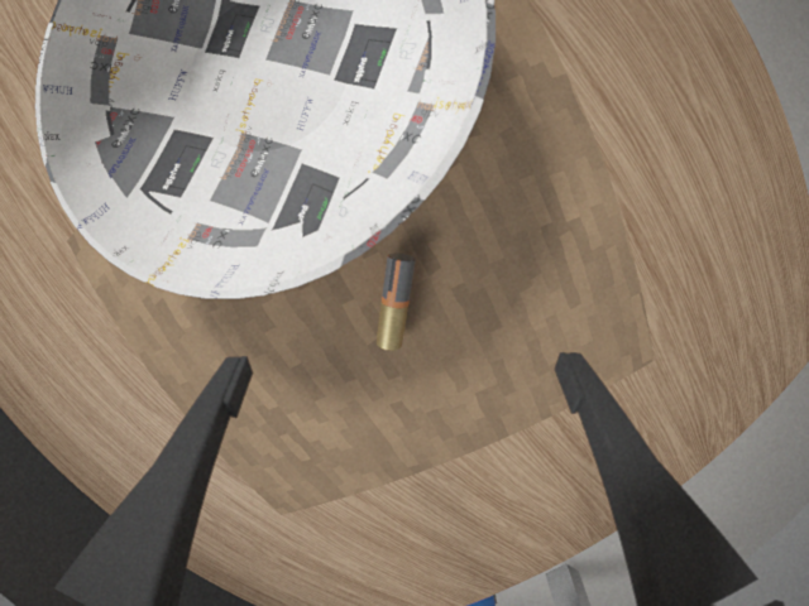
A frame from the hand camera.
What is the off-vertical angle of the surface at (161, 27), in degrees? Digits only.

53

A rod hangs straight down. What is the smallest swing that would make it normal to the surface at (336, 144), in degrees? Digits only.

35

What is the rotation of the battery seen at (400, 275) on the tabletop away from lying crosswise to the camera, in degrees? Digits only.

82

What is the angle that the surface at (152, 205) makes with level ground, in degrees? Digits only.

50

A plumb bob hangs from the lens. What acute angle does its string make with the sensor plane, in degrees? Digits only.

68

